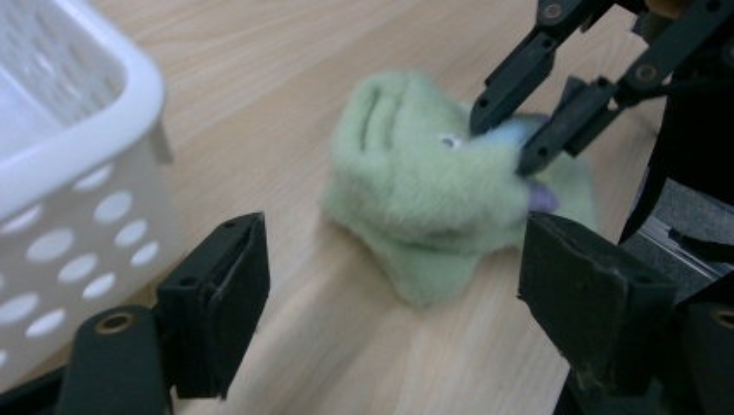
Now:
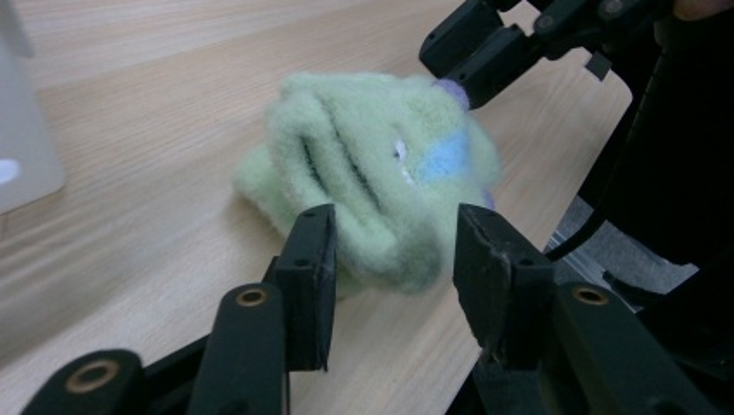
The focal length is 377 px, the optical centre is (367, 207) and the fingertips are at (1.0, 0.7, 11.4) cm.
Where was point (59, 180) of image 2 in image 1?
[182, 246]
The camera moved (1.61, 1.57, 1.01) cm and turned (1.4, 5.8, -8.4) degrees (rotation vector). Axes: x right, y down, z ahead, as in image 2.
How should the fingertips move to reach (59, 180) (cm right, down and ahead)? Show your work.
Match in image 1: (182, 246)
Lens distortion: small
Corrected for the turn = (182, 246) rotated by (-1.4, -5.8, 8.4) degrees = (127, 226)
Shift in x = 127 - 59 = 68 px
Pixels from centre = 127 - 367 = -240 px
Depth = (focal length × move right - pixels from centre × move ahead) / shift = (377 × 1.61 - (-240) × 1.01) / 68 = (606.97 - (-242.4)) / 68 = 849.37 / 68 = 12.5 cm
Right of the camera = (x - centre x) × depth / focal length = (59 - 367) × 12.5 / 377 = -10.2 cm
Down from the camera = (y - centre y) × depth / focal length = (180 - 207) × 12.5 / 377 = -0.9 cm
From the fingertips = (right, down, depth) - fingertips = (-10.2, -0.9, 12.5) - (1.0, 0.7, 11.4) = (-11.2, -1.6, 1.1) cm
If I closed now, would that point be between the fingertips? no
